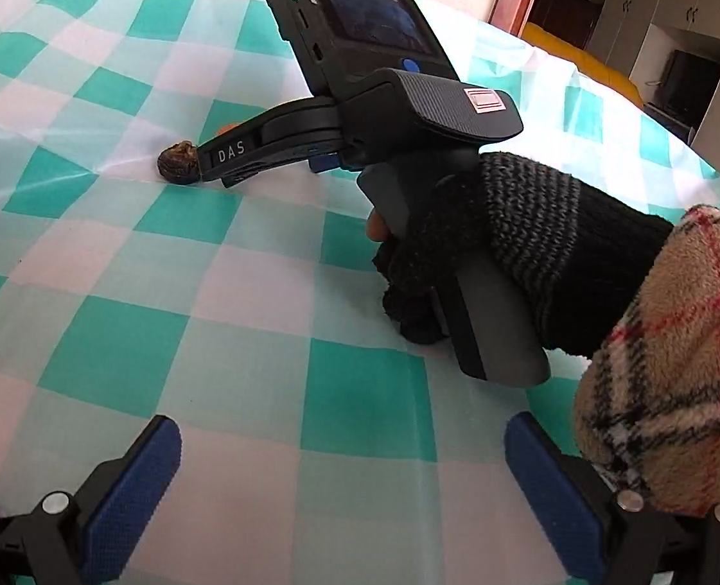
The z-distance from the camera to the point at (x=271, y=187) is 10.9 inches.
Between the point at (x=519, y=509) and the point at (x=583, y=106), the one that lies farther from the camera is the point at (x=583, y=106).
Looking through the camera, the point at (x=151, y=325) is about 6.4 inches away.
The camera sees the point at (x=485, y=425) at a depth of 6.7 inches.
The camera sees the point at (x=530, y=300) at a depth of 5.7 inches.
The point at (x=433, y=325) is at a depth of 7.6 inches.
The vector from the point at (x=530, y=300) to the point at (x=151, y=325) has a length of 6.4 inches.
distance from the point at (x=519, y=509) to the point at (x=271, y=187) is roughly 10.0 inches
